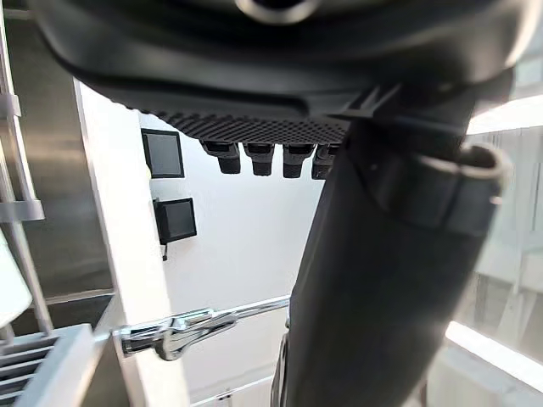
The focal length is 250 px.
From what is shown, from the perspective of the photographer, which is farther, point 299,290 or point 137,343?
point 137,343

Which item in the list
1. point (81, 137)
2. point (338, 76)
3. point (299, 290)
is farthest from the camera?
point (81, 137)

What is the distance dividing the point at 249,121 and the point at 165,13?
4.1 cm

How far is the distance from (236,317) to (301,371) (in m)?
0.406

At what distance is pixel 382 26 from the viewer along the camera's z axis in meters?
0.037

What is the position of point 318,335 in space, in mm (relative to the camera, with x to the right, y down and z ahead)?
(8, 29, 61)

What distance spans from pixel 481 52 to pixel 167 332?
0.444 m

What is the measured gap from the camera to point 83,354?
10.15 inches

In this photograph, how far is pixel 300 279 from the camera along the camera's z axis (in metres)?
0.070

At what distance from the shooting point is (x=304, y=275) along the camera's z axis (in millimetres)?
68

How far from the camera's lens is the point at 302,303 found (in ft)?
0.214

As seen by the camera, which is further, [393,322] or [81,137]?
[81,137]

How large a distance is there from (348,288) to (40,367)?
0.289m

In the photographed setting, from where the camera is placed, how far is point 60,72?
31.1cm

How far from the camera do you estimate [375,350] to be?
0.183 ft

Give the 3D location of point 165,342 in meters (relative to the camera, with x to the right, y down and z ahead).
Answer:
(-0.169, 0.183, 0.362)

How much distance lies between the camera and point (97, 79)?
45 millimetres

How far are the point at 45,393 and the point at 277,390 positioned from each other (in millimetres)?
208

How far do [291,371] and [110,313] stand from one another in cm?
37.6

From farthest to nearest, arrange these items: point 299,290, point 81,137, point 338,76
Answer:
point 81,137 → point 299,290 → point 338,76

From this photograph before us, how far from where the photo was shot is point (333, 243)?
57 mm

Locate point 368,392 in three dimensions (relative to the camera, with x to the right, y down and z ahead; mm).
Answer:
(20, 42, 60)

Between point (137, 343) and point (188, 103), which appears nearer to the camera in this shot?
point (188, 103)
